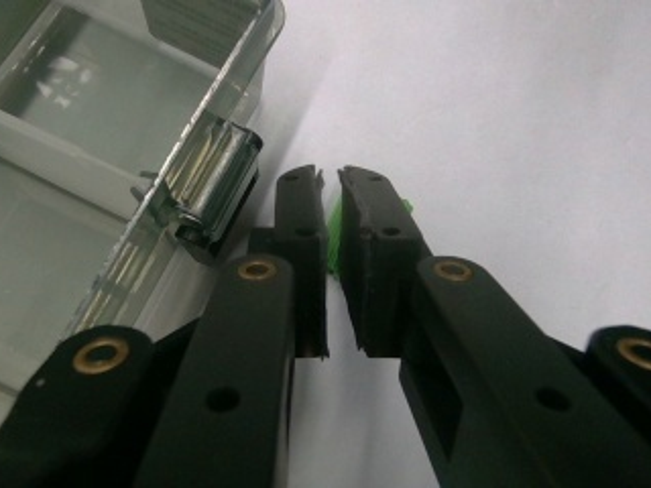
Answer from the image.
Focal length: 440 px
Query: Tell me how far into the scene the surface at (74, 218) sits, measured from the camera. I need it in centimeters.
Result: 10.7 cm
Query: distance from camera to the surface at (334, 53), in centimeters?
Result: 13.2 cm
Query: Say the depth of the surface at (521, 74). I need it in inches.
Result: 5.6 in
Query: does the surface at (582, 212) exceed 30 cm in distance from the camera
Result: no
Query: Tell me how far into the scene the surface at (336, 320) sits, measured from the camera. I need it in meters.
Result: 0.114 m
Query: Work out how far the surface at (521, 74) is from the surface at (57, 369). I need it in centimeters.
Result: 14.8 cm
